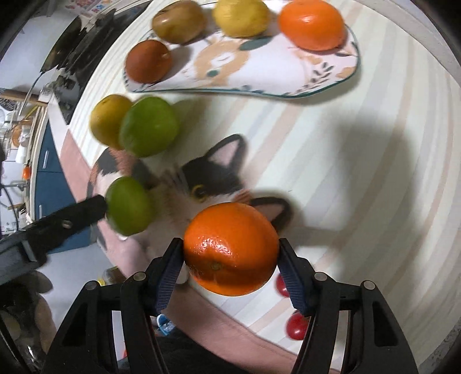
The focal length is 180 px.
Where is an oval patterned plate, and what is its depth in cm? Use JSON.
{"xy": [266, 64], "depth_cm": 12.9}
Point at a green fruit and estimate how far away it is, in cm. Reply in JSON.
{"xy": [149, 127], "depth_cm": 12.9}
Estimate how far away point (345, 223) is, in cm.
12.1
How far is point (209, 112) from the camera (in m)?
0.156
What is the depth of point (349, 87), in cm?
11.3
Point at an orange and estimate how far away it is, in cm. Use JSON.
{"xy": [231, 243], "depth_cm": 8.7}
